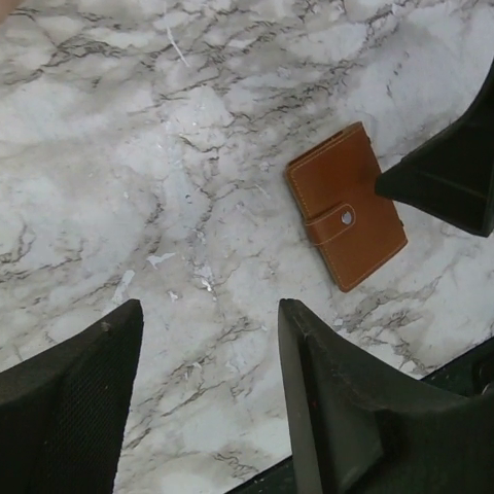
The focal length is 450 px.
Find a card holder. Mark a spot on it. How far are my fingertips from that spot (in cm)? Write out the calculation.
Where the fingertips would meet: at (209, 308), depth ≈ 14.9 cm
Card holder: at (353, 223), depth ≈ 33.0 cm
Ahead = object depth − fingertip depth = 33.0 − 14.9 = 18.1 cm
Right of the fingertips ≈ 9.7 cm
Down from the fingertips ≈ -4.0 cm
Straight-line distance = √(ahead² + right² + down²) = √(18.1² + 9.7² + (-4.0)²) = 20.9 cm
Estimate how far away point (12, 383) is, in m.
0.078
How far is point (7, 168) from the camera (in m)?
0.242
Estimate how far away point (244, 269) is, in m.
0.310
